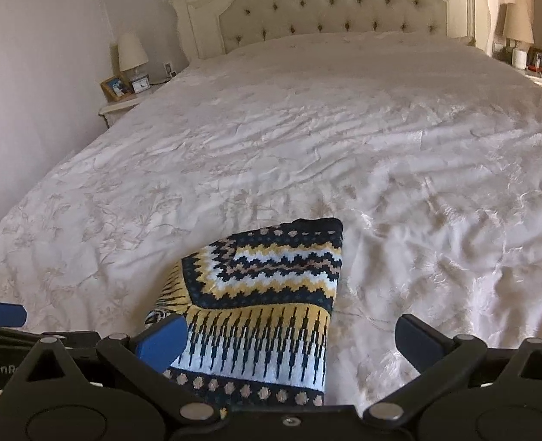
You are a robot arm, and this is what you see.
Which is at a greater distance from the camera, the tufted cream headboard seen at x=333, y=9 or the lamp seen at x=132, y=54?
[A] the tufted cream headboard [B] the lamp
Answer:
B
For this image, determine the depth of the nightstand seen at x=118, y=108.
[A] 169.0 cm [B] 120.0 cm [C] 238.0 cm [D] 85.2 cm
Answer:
A
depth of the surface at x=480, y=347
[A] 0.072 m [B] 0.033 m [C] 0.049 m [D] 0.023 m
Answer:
A
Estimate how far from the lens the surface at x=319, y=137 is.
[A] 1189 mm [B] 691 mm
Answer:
B
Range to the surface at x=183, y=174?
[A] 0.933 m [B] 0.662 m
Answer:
B
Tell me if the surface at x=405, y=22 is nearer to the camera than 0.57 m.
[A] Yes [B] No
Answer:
B
